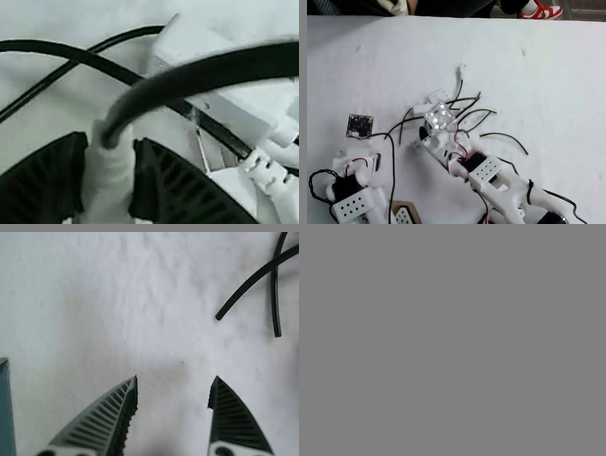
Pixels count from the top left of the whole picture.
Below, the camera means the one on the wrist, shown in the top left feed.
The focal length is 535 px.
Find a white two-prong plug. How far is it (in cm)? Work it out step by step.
Position in the image: (107, 180)
Edge pixels: (82, 180), (132, 189)
Span in pixels = √((132 − 82)² + (189 − 180)²) = 51 px
Actual span ≈ 1.2 cm
Distance = focal length × actual span / span in pixels = 535 × 1.2 / 51 = 12.6 cm
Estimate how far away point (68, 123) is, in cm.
20.3
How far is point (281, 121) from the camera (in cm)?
18.7
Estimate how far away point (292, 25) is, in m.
0.222
